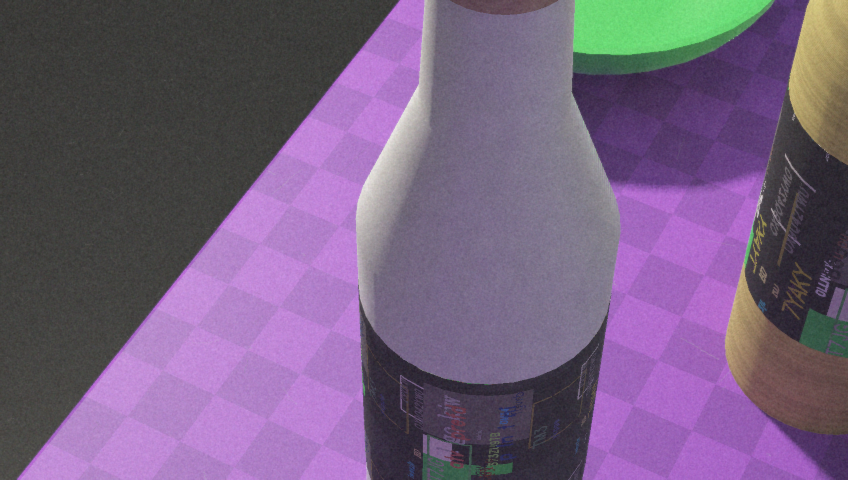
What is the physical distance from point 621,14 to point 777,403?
17.8cm

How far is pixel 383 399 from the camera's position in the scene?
39.9cm

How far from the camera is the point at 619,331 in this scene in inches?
20.66

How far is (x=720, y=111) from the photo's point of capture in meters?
0.59

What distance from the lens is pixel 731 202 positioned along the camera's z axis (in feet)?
1.83

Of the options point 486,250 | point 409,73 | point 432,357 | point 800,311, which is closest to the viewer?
point 486,250

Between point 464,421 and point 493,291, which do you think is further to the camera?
point 464,421

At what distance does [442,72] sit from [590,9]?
0.30 metres

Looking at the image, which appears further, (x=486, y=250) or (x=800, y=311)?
(x=800, y=311)

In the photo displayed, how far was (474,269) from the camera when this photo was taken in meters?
0.35

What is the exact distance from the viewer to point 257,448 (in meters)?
0.50

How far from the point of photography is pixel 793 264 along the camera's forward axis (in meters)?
0.45

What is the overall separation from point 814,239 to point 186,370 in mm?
197

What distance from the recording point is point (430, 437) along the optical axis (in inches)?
15.56

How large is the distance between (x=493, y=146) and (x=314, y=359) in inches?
7.84

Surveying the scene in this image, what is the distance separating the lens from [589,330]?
37.6 cm

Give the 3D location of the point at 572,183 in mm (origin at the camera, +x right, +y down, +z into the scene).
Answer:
(31, -12, 346)

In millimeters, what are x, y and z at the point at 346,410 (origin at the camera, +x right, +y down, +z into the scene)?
(-24, 52, 505)

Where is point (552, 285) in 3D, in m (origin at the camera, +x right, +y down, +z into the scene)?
(0.028, 0.010, 0.354)

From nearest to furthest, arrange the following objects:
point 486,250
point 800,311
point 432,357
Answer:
point 486,250, point 432,357, point 800,311

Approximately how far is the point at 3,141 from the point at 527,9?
162.9 centimetres

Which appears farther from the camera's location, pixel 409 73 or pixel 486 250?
pixel 409 73

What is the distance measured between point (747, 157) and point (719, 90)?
0.03 meters
